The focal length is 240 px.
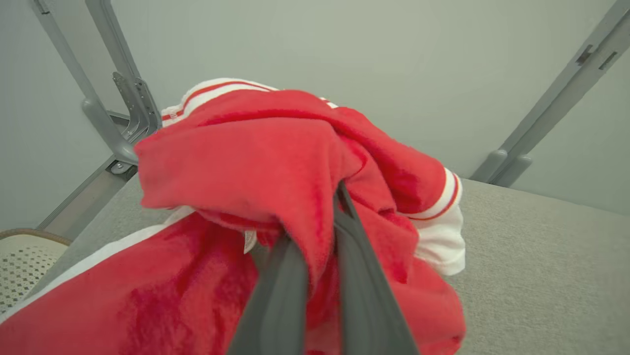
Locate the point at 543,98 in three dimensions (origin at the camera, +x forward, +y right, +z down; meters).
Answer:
(0.454, 0.452, -0.140)

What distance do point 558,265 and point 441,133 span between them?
36.8cm

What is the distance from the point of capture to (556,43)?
0.39 metres

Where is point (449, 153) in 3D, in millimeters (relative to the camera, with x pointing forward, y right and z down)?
(584, 329, -38)

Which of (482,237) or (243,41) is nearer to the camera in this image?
(482,237)

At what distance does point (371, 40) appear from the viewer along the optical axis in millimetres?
432

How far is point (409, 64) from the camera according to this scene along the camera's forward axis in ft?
1.48

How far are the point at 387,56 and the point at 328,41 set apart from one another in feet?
0.37

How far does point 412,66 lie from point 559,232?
1.126 ft

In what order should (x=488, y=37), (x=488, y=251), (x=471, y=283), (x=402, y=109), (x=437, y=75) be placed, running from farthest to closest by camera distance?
(x=402, y=109) → (x=437, y=75) → (x=488, y=37) → (x=488, y=251) → (x=471, y=283)

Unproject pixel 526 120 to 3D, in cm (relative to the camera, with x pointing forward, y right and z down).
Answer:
(49.2, 44.8, -10.3)

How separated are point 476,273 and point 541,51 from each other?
433mm

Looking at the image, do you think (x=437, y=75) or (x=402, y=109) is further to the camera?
(x=402, y=109)

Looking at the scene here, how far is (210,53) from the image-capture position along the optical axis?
0.49 metres

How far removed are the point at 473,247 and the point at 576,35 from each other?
0.44 meters

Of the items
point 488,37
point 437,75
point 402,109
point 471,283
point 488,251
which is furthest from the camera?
point 402,109

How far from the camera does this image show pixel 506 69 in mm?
430

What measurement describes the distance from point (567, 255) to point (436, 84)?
34.7 centimetres

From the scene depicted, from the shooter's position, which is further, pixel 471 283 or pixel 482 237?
pixel 482 237

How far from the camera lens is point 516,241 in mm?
245

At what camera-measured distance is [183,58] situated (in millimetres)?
511

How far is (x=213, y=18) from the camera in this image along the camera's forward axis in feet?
1.46

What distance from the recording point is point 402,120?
538 millimetres
